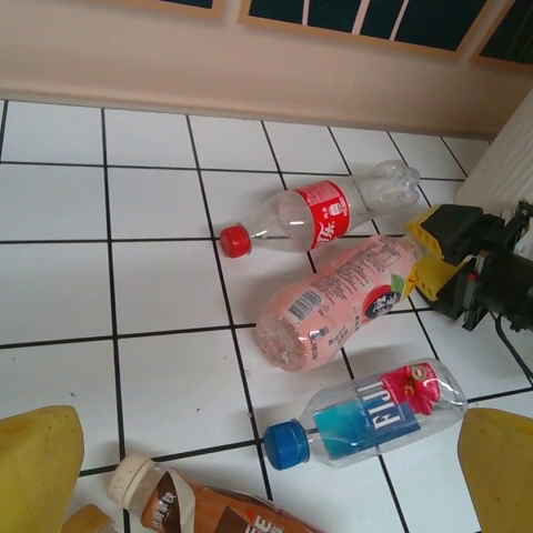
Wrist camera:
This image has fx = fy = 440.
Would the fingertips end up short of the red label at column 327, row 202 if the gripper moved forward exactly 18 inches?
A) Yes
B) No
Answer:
B)
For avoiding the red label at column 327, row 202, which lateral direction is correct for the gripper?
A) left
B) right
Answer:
A)
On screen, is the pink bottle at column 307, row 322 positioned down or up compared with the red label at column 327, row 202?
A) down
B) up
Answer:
A)
